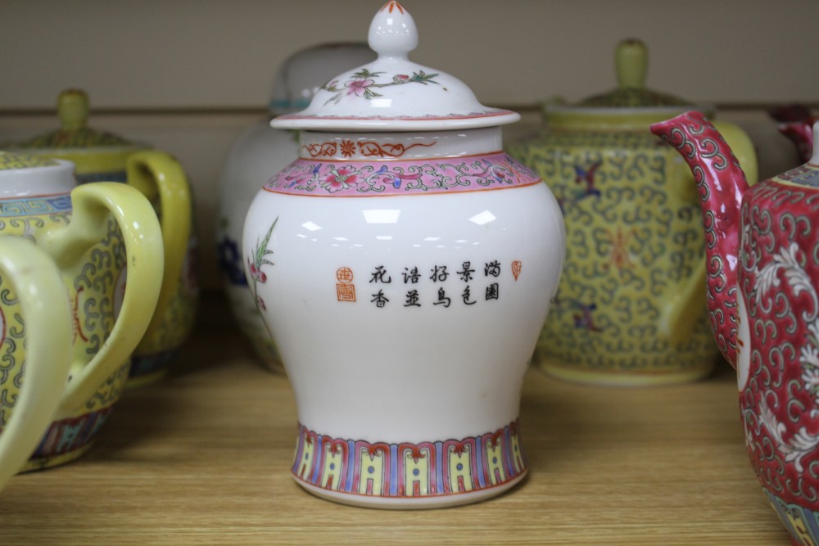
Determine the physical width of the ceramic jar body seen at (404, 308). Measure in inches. 4.6
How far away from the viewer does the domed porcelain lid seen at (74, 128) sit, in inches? 32.1
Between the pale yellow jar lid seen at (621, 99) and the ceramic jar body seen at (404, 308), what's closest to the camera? ceramic jar body
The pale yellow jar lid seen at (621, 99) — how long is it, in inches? 3.3
